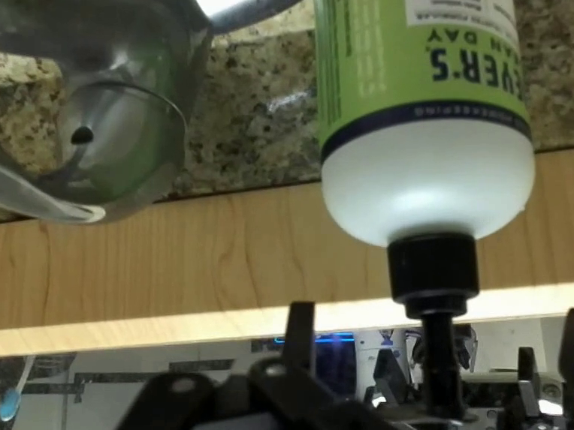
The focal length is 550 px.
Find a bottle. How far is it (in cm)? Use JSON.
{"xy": [423, 115], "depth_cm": 15.5}
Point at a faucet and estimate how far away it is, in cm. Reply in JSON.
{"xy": [125, 41], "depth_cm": 19.8}
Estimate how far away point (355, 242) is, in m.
0.24
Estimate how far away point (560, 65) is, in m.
0.24
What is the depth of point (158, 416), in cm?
10.1
